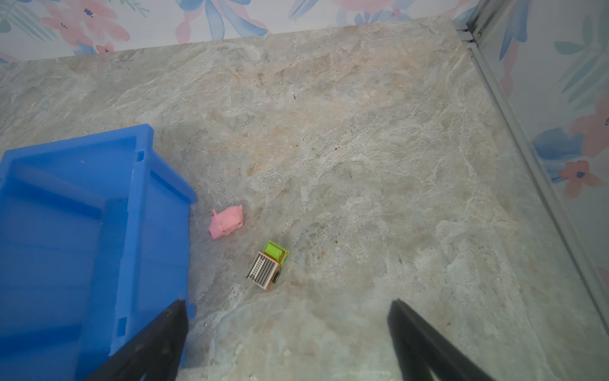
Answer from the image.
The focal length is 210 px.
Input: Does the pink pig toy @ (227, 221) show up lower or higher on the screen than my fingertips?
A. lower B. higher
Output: B
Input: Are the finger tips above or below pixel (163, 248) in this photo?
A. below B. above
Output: A
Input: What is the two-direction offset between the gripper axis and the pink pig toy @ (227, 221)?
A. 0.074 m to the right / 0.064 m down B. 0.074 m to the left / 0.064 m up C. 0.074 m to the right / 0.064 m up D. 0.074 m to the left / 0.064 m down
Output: D
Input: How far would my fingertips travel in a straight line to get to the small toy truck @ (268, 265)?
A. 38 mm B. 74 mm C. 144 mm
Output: C
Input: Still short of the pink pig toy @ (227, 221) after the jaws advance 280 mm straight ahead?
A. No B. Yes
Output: A
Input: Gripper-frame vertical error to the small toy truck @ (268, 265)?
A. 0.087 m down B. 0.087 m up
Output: A
